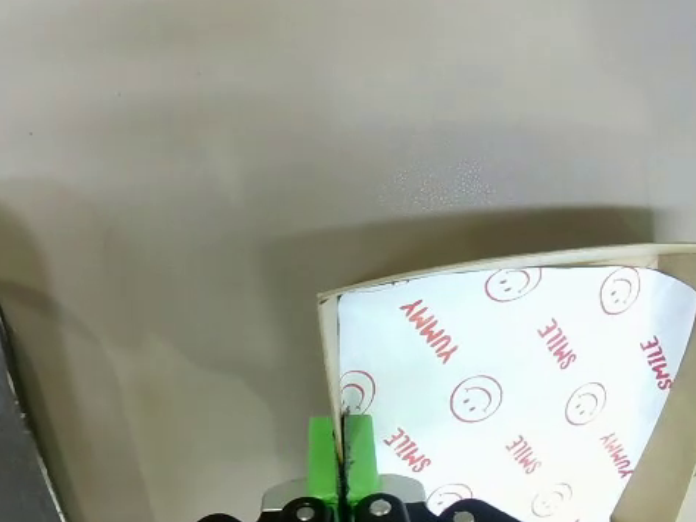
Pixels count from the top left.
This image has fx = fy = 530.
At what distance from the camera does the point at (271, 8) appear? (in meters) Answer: Around 0.129 meters.
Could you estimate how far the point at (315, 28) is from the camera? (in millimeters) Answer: Around 132 millimeters.
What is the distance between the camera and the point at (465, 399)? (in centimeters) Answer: Around 16.3 centimeters.
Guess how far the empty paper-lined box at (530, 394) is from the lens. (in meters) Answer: Around 0.167 meters.
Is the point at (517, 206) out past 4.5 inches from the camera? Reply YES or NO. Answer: YES.
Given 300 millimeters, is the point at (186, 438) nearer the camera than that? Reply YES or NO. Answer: YES.
